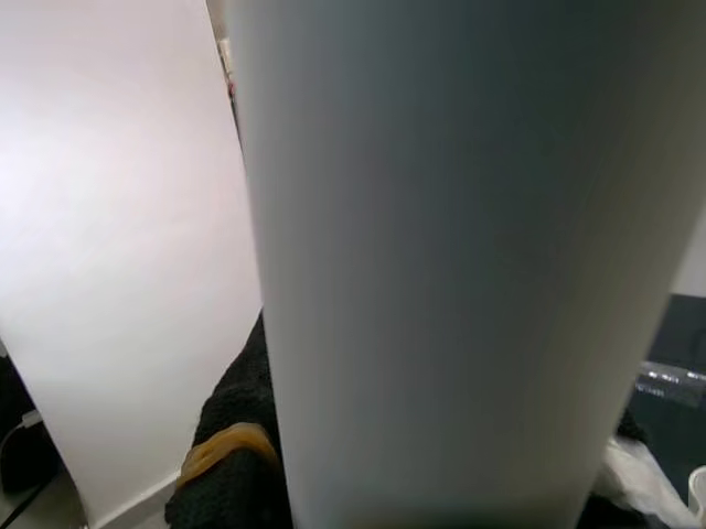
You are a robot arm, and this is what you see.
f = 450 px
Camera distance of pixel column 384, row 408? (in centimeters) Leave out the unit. 5.9
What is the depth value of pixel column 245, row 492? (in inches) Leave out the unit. 2.4
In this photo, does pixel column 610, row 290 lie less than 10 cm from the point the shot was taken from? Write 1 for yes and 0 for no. 1
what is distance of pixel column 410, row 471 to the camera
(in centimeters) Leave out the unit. 6.2
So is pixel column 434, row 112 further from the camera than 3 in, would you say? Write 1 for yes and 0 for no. 0
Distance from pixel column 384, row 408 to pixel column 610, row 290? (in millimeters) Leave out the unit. 31
